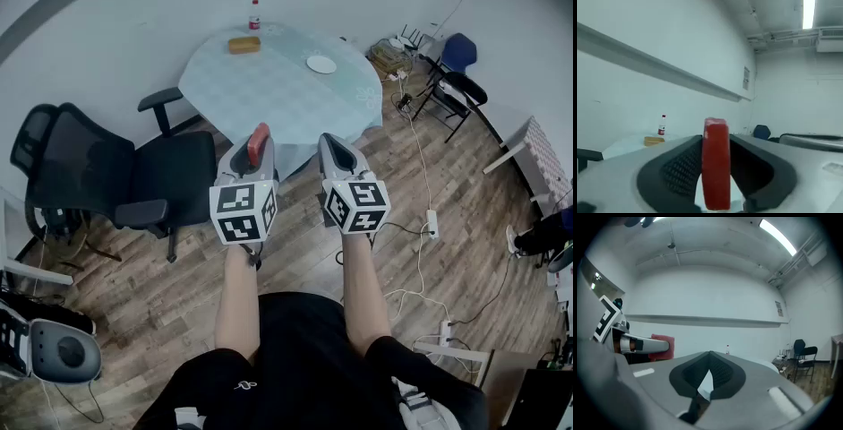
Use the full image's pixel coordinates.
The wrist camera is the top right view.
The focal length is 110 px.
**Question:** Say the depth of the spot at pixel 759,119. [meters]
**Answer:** 3.167

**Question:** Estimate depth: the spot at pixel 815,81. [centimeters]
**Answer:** 235.6

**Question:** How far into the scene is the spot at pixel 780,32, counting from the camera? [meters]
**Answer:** 2.172

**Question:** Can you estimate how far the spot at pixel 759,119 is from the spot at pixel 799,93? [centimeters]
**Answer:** 130.0

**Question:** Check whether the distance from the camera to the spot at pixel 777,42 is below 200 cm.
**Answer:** No.

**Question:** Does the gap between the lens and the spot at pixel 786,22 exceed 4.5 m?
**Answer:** No.

